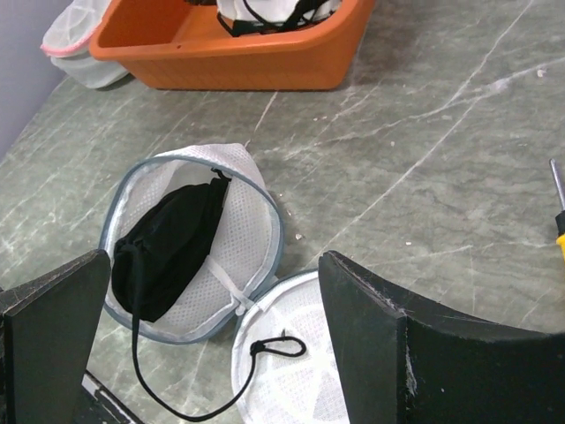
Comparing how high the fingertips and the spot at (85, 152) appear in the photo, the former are lower.
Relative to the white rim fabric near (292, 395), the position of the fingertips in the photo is higher.
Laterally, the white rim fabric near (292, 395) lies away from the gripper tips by 5.6 centimetres right.
